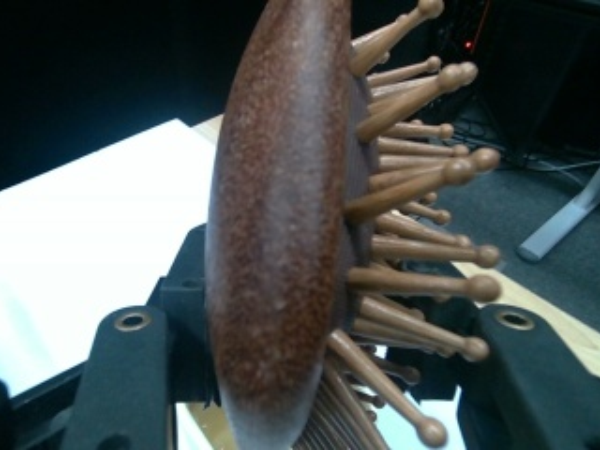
**Guess how far the hairbrush located at column 282, row 225 is from the lens. (Unit: m)**
Approximately 0.058 m.

**Guess how far the spot at column 29, row 188 is from the lens. (Unit: m)**
Approximately 0.461 m.

**Guess how far the spot at column 38, row 302 is from the lens. (Unit: m)**
Approximately 0.353 m.

**Guess how far the spot at column 510, row 158 is from the lens. (Unit: m)**
Approximately 1.617 m.

**Guess how far the spot at column 12, row 276 is from the lens. (Unit: m)**
Approximately 0.372 m.

